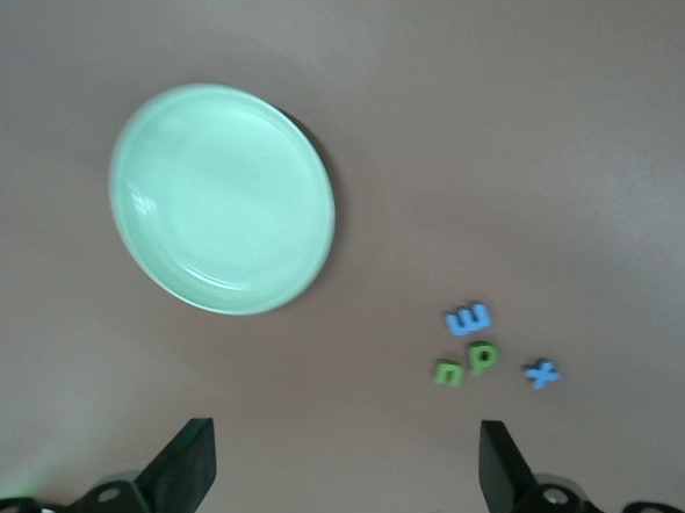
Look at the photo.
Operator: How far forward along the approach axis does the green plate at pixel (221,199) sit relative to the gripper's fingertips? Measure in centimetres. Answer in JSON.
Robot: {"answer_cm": 25.9}
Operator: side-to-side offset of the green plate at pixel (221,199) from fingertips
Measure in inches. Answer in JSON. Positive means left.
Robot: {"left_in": 5.2}
